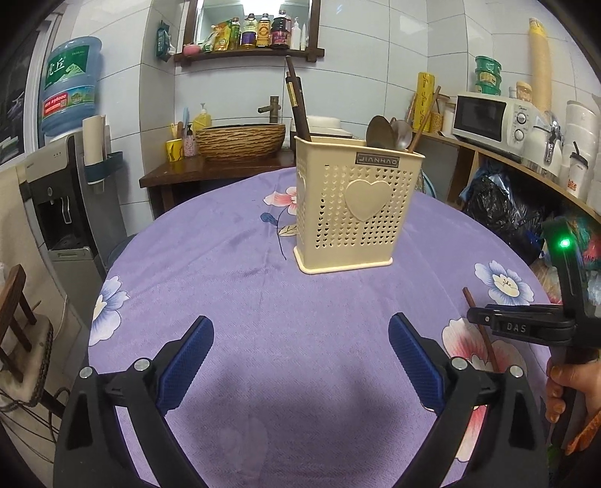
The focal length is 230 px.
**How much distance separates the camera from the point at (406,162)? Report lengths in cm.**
22.0 centimetres.

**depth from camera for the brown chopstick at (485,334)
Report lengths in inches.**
7.7 inches.

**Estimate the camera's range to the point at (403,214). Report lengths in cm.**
26.3 centimetres.

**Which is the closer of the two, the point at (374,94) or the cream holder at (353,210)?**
The cream holder at (353,210).

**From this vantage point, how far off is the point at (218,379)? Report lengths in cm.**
15.9 centimetres.

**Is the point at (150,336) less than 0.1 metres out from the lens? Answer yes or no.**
No.

